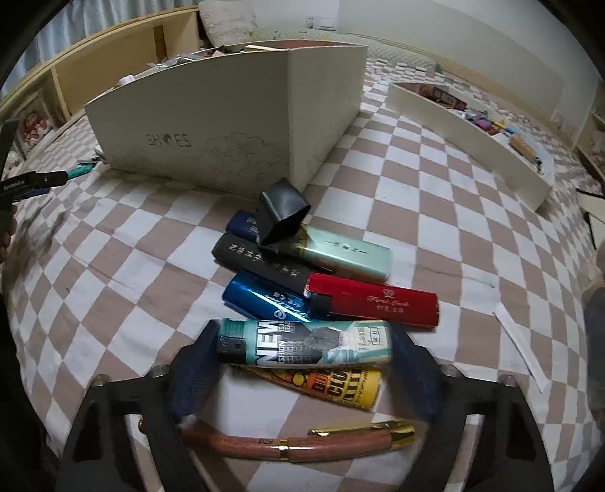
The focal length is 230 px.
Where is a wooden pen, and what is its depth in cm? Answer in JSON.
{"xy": [299, 447], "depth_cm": 7.1}
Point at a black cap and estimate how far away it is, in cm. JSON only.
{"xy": [282, 212], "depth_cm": 11.5}
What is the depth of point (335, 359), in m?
0.10
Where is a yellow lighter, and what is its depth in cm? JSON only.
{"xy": [333, 386], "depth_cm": 9.3}
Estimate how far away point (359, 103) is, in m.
0.26
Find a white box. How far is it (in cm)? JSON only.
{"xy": [212, 125], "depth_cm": 13.0}
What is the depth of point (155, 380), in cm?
6.2
